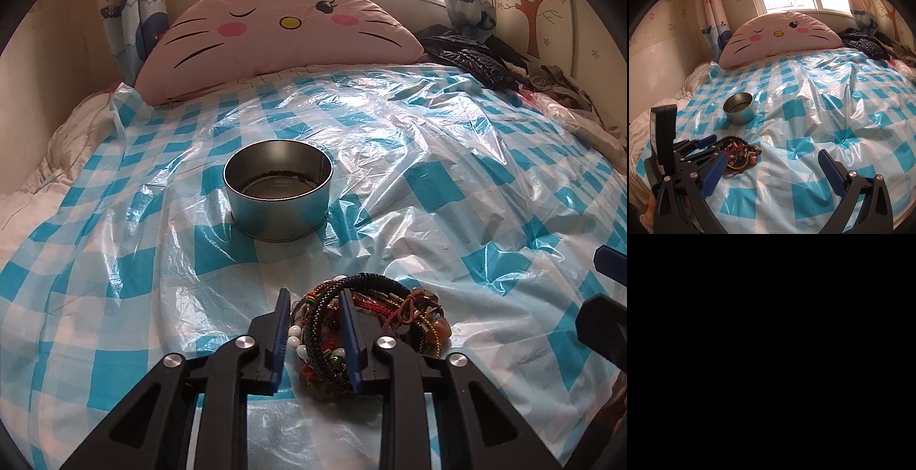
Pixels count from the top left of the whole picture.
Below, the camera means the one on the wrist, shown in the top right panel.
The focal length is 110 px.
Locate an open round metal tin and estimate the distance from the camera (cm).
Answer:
(740, 117), 29.4 cm

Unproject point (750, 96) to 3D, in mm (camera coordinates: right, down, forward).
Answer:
(-67, -75, 326)

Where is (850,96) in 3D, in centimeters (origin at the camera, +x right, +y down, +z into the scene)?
(20.9, -6.6, 24.2)

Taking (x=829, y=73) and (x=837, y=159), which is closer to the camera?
(x=837, y=159)

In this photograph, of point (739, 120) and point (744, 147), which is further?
point (739, 120)

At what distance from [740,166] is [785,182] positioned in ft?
0.289

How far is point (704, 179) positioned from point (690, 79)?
961 mm

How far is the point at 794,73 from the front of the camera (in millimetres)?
469

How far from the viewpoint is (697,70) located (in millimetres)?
713

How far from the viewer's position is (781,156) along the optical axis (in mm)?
192

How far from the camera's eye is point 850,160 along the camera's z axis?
0.146 metres

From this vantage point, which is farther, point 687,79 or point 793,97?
point 687,79

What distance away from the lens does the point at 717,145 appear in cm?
18.1

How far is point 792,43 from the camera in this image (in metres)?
0.701

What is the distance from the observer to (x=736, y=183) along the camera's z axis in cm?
17.0

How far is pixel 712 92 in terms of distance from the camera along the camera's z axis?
0.578 metres

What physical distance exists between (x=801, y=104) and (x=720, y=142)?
0.212 metres

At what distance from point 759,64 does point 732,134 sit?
67.6cm
